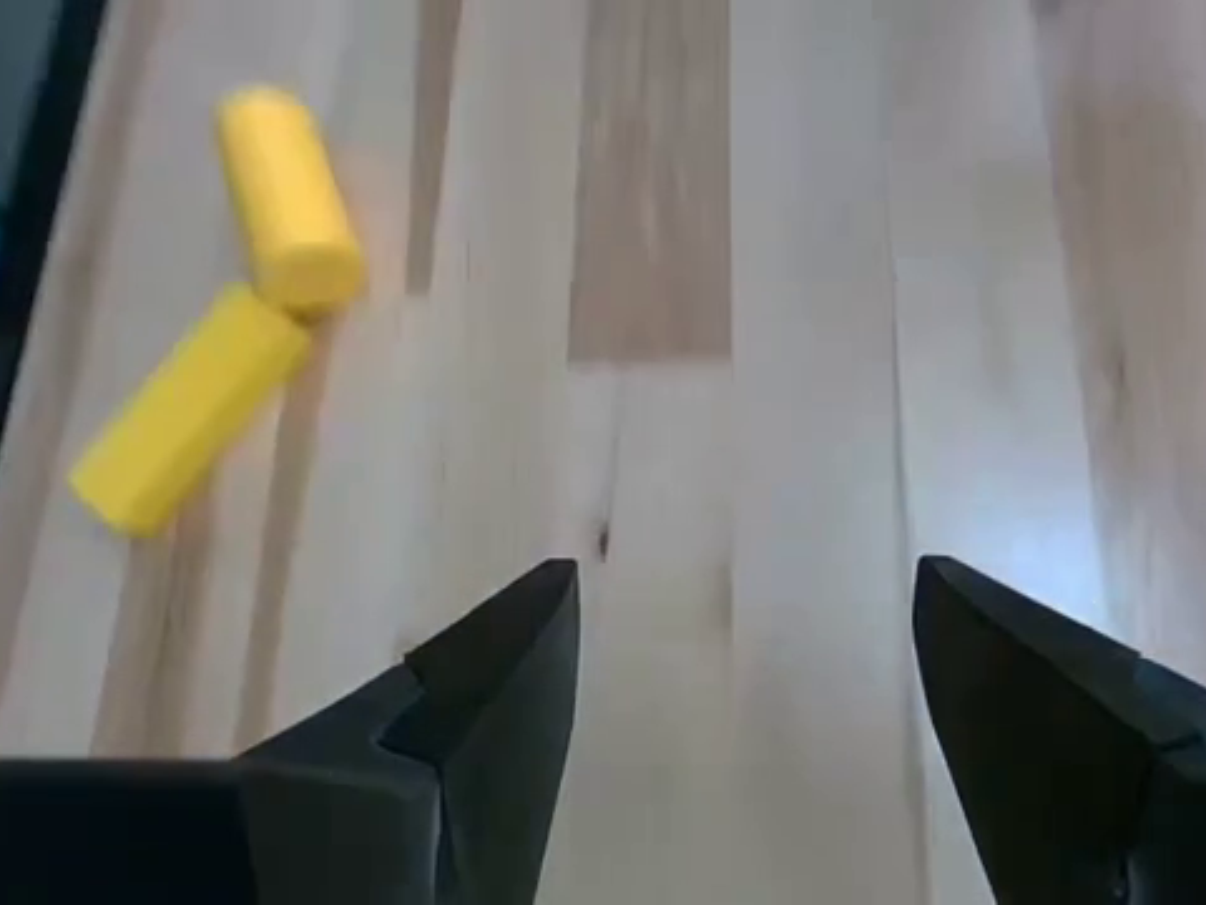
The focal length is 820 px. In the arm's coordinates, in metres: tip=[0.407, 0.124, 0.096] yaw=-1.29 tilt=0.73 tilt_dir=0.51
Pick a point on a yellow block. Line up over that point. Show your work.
Yellow block: pixel (157, 448)
Spot straight below the gripper: (781, 664)
Offset right in the image ≈ -0.169 m
Offset up in the image ≈ 0.058 m
Image right, in the arm's axes = (cos(yaw), sin(yaw)) = (cos(-1.29), sin(-1.29)) = (0.277, -0.961)
Image up, in the arm's axes = (-sin(yaw), cos(yaw)) = (0.961, 0.277)
Move = offset right * image right + offset up * image up = -0.169 * (0.277, -0.961) + 0.058 * (0.961, 0.277) = (0.009, 0.178) m
Goal = tip + move = (0.407, 0.124) + (0.009, 0.178) = (0.416, 0.302) m
Length of the move = sqrt(0.009^2 + 0.178^2) = 0.178 m
Lined up before moving (within 0.02 m)? 0.178 >= 0.02, so no
